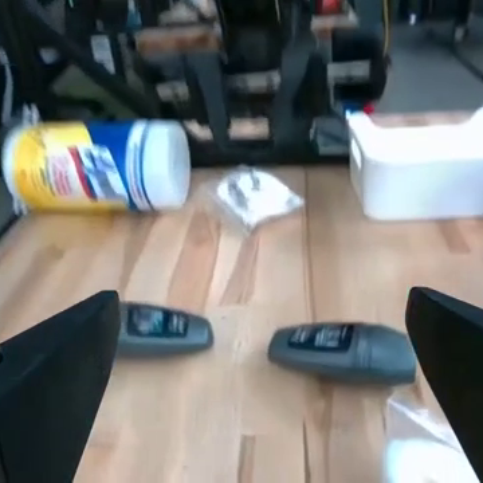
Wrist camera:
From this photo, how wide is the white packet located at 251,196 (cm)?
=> 8.9 cm
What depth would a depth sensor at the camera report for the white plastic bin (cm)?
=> Its depth is about 44.9 cm.
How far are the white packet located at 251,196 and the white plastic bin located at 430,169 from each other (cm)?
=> Somewhere around 19.2 cm.
